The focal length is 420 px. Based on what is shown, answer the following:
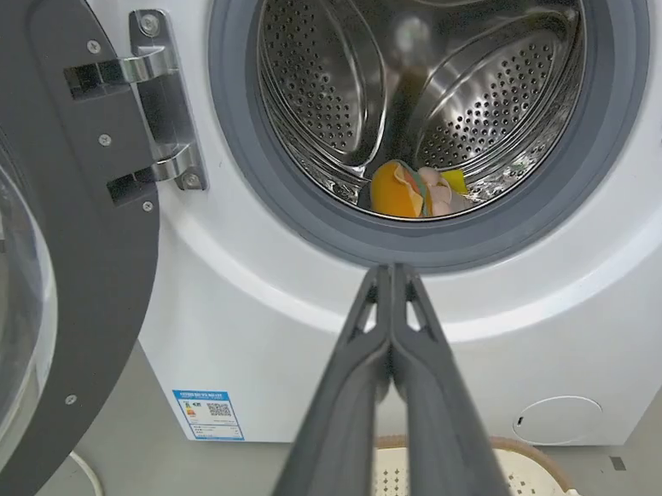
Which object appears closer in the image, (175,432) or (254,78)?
(254,78)

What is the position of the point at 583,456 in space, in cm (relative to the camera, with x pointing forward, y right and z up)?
(53.7, 35.7, -30.0)

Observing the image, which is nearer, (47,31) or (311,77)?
(47,31)

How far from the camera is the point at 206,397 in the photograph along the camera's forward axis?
0.545 metres

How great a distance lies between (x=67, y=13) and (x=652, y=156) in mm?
431

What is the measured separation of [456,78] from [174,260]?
517 millimetres

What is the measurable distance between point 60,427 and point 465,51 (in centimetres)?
67.8

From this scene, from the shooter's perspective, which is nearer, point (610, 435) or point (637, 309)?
point (637, 309)

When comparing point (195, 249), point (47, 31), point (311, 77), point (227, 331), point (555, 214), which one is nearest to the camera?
point (47, 31)

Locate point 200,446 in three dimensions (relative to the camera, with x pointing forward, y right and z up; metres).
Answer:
(0.628, -0.186, -0.286)

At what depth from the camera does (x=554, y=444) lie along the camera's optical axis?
0.526 meters

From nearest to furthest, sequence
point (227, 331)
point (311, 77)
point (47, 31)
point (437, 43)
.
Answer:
point (47, 31) < point (227, 331) < point (437, 43) < point (311, 77)

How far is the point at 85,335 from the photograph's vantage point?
0.332m

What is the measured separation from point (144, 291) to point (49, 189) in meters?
0.109

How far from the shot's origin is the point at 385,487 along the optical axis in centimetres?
46.8

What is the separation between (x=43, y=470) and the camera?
33.3 cm

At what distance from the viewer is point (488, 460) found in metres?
0.055

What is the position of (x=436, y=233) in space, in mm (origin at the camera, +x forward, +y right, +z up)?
(446, 114, 16)

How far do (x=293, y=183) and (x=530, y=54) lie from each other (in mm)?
484

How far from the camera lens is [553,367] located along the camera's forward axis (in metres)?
0.439

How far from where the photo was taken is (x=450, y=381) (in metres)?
0.068

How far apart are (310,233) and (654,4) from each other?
33.1 centimetres

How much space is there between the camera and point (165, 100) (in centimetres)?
35.2
